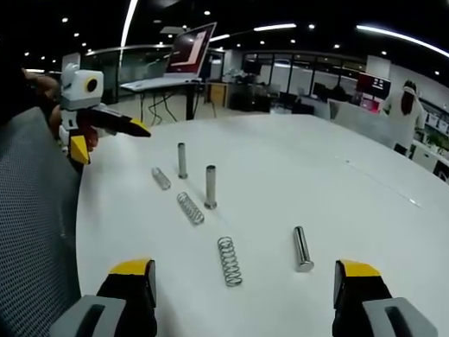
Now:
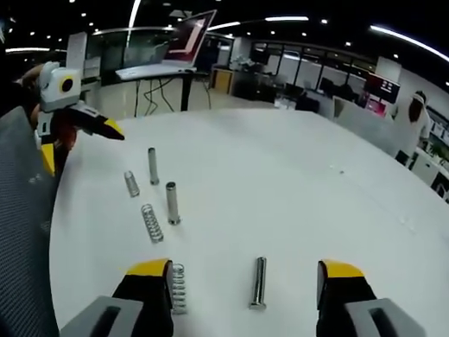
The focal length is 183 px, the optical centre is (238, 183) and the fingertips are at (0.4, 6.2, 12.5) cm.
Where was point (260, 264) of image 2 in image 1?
[298, 232]
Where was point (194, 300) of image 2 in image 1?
[246, 268]
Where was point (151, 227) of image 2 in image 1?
[190, 212]
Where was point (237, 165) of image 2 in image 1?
[255, 159]
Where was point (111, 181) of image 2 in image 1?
[138, 178]
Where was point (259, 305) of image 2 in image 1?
[308, 263]
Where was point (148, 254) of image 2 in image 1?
[189, 235]
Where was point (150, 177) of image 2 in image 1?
[179, 172]
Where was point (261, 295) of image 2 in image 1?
[307, 255]
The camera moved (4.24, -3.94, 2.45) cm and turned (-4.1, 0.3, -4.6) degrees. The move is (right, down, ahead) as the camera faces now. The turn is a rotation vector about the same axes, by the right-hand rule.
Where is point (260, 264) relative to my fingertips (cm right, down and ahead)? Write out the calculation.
In image 1: (298, 232)
Lens distortion: too large to triangulate
Estimated depth ≈ 18.5 cm
Right of the camera ≈ 2.4 cm
Down from the camera ≈ 8.8 cm
Offset = (right, down, depth) − fingertips = (2.4, 8.8, 18.5) − (0.4, 6.2, 12.5) = (2.0, 2.6, 6.0) cm
Between the fingers? no
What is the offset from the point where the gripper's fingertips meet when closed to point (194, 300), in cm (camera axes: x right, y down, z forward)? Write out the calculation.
In image 1: (246, 268)
Lens distortion: too large to triangulate
Estimated depth ≈ 14.6 cm
Right of the camera ≈ -4.1 cm
Down from the camera ≈ 11.2 cm
Offset = (right, down, depth) − fingertips = (-4.1, 11.2, 14.6) − (0.4, 6.2, 12.5) = (-4.5, 5.0, 2.1) cm
Between the fingers? no
